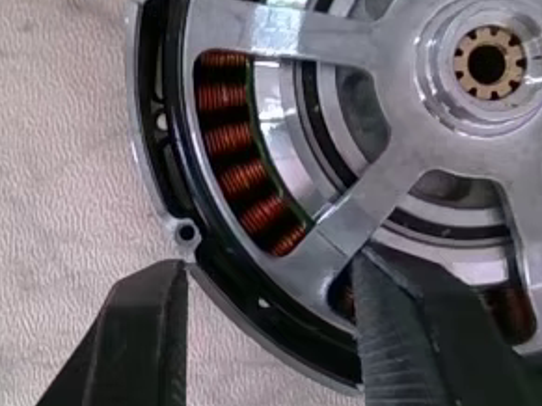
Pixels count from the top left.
Input: Does the surface at (449, 142) fall at a range of less than 2 in from the camera? (Y/N)
Output: N
Input: please estimate depth for the surface at (503, 66)
Roughly is fine.
Output: 5 in
Input: Let me know the depth of the surface at (338, 315). Roughly is fine.
Output: 5 in
Input: Please tell me the depth of the surface at (341, 135) as seen from the camera. Roughly is fine.
Output: 5 in
Input: Where along the depth axis is the surface at (291, 243), counting from the camera? Roughly is fine.
Output: 5 in
